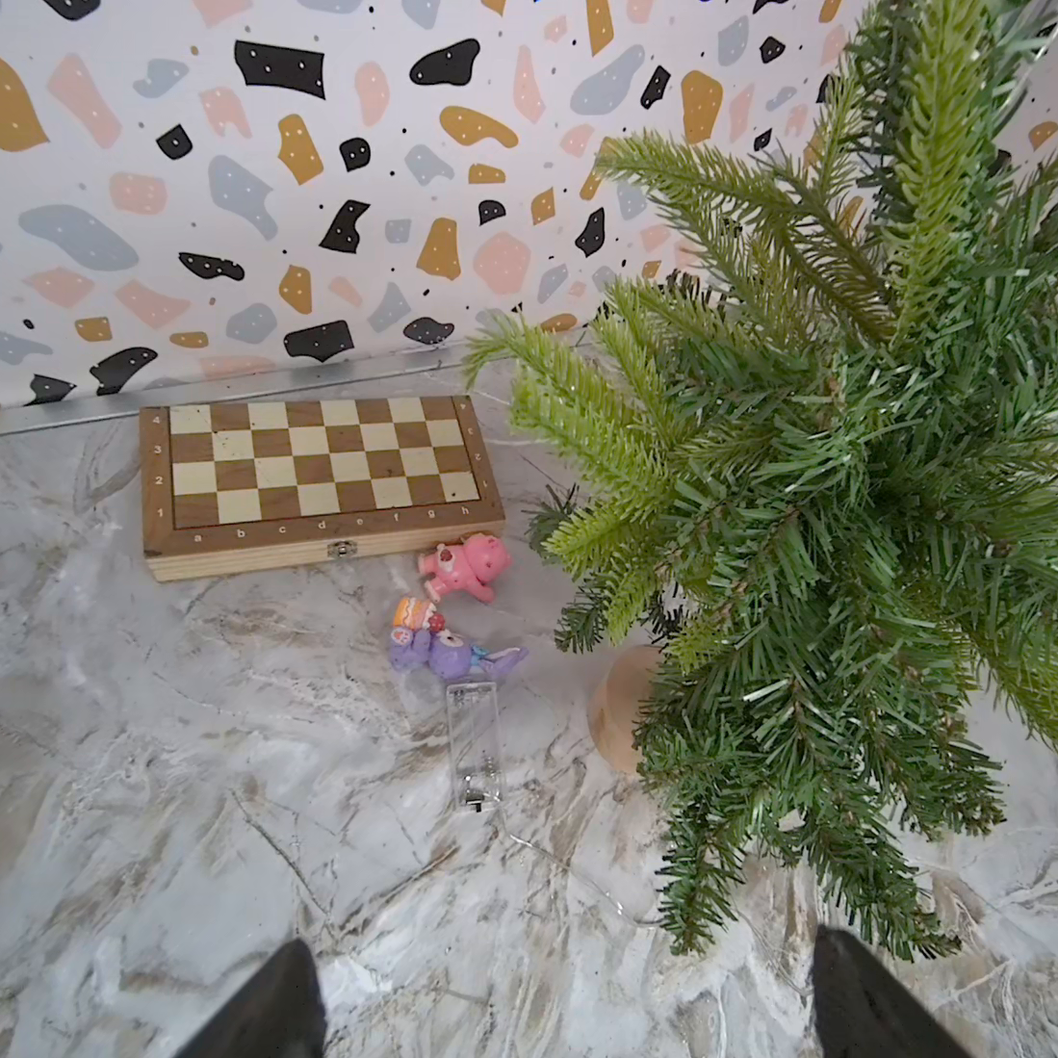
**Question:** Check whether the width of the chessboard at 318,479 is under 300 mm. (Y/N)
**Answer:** Y.

